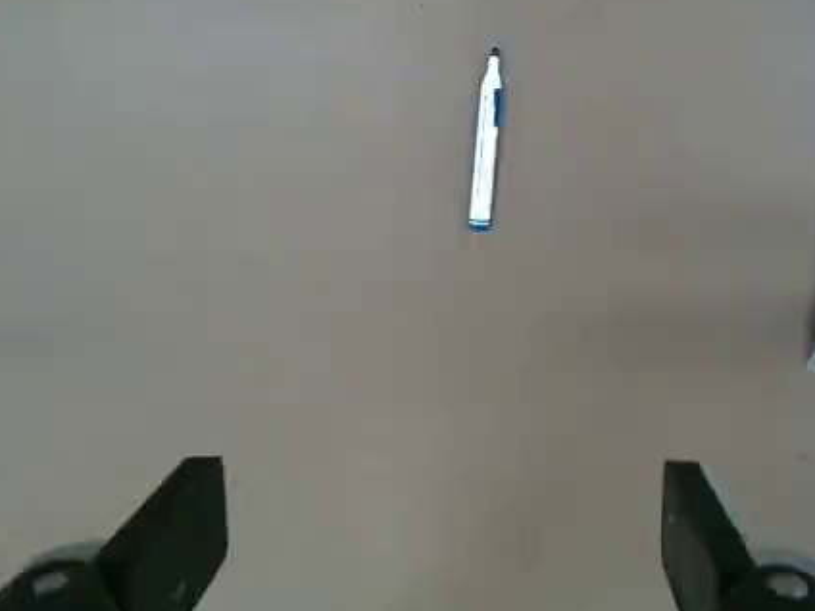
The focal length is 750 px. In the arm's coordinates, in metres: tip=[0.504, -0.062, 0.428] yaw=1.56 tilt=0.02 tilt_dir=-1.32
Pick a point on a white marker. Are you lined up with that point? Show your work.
White marker: pixel (491, 85)
Spot straight below the gripper: (497, 222)
Gap right in the image ~ -0.005 m
Gap up in the image ~ 0.105 m
Image right, in the arm's axes = (cos(yaw), sin(yaw)) = (cos(1.56), sin(1.56)) = (0.011, 1.000)
Image up, in the arm's axes = (-sin(yaw), cos(yaw)) = (-1.000, 0.011)
Move = gap right * image right + gap up * image up = -0.005 * (0.011, 1.000) + 0.105 * (-1.000, 0.011) = (-0.105, -0.004) m
Target = tip + move = (0.504, -0.062) + (-0.105, -0.004) = (0.399, -0.066) m
Distance to move = sqrt((-0.105)**2 + (-0.004)**2) = 0.105 m
Lined up (within 0.02 m)? 0.105 >= 0.02, so no
